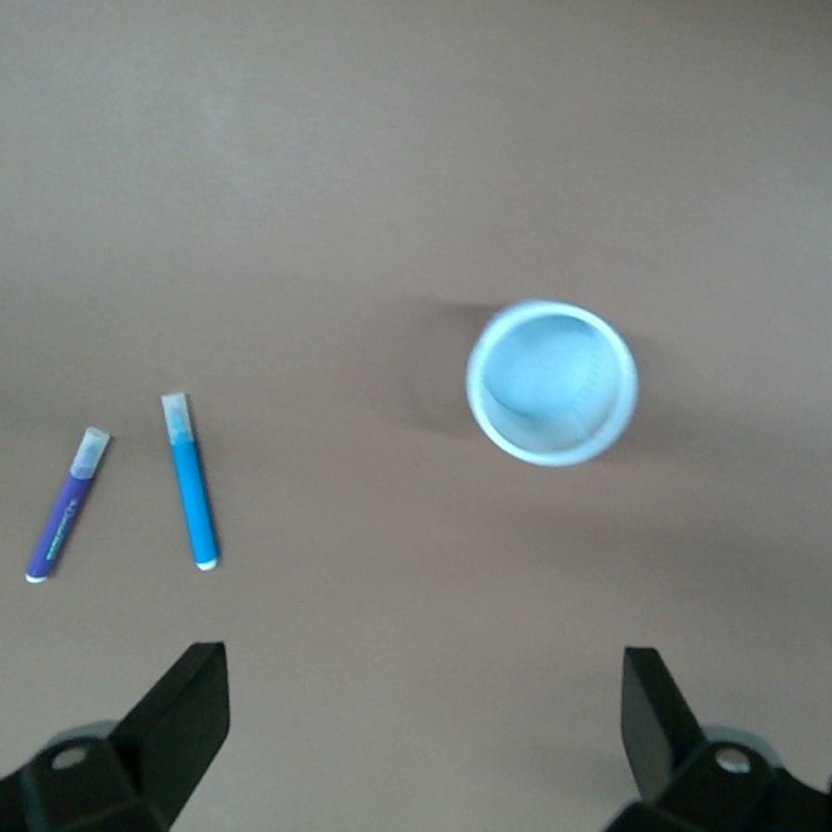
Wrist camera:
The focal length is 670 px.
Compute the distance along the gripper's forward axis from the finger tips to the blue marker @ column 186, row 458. ~315 mm.
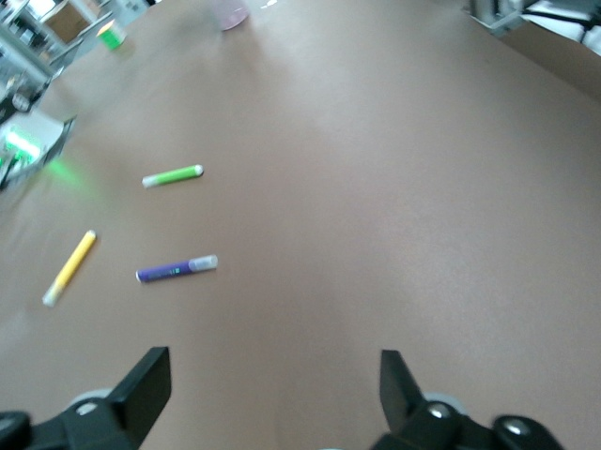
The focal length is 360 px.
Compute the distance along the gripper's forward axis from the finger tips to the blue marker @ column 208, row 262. ~290 mm.
